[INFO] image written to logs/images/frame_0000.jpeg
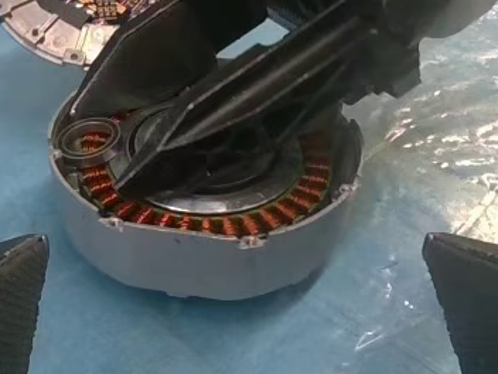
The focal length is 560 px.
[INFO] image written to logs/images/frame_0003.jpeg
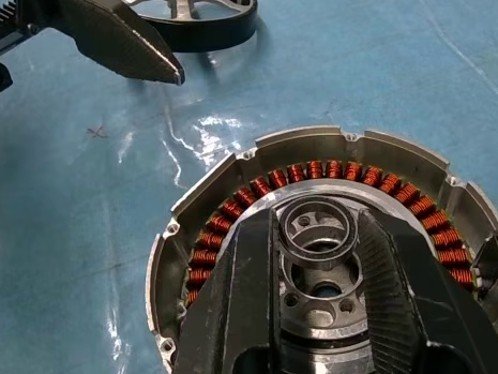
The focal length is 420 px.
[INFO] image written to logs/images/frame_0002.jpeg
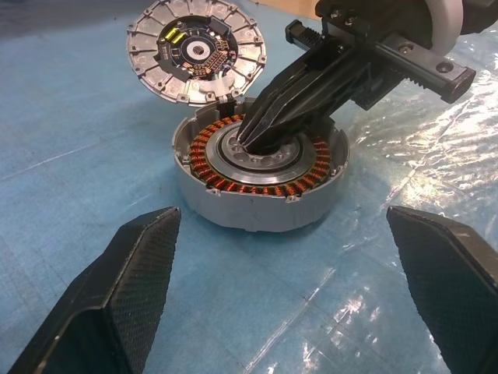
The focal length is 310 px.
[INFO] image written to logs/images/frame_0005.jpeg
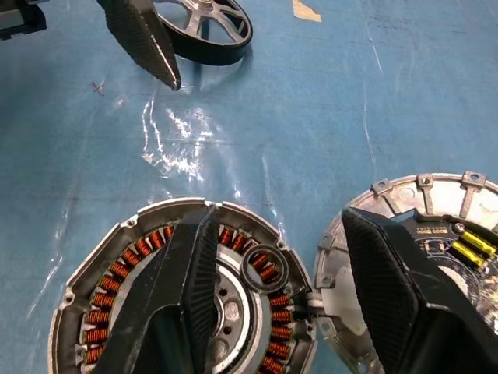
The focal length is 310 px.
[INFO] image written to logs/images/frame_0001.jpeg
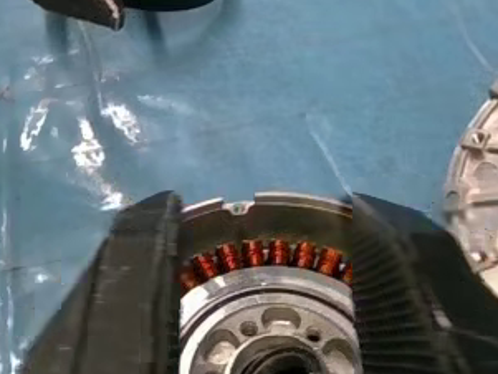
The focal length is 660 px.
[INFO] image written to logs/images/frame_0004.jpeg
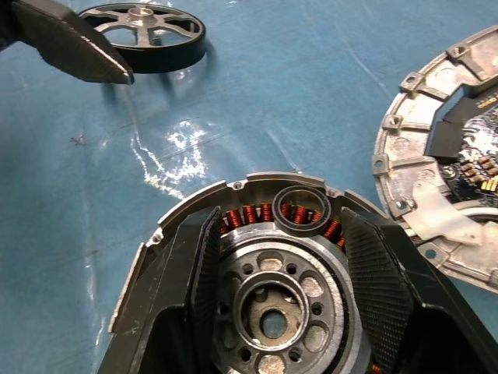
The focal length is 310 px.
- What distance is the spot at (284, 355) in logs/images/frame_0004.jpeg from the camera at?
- 8.9 centimeters or so.
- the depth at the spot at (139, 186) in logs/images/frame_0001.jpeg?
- Estimated at 20.7 centimeters.
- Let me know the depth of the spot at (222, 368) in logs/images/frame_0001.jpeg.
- 14.0 centimeters or so.
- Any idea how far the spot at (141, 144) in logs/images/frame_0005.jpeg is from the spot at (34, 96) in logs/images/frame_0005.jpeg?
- About 7.1 centimeters, straight-line.
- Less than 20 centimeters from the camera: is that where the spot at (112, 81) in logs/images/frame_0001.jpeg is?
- no
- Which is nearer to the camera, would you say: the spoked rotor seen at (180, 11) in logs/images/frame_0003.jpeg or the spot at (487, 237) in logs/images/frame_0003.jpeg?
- The spot at (487, 237) in logs/images/frame_0003.jpeg.
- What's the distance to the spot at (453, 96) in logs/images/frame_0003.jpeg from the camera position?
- Estimated at 18.6 centimeters.
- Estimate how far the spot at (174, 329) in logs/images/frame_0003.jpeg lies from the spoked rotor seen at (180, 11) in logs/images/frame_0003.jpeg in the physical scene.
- Roughly 15.0 centimeters.
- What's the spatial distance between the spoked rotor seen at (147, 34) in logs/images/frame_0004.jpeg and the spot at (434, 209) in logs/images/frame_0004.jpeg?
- Just about 17.4 centimeters.
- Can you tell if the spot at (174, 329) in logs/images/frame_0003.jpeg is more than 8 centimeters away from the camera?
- yes
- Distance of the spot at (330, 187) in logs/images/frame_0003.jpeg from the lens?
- Around 12.2 centimeters.
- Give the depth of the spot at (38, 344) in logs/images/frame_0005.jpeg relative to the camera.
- Looks like 12.6 centimeters.
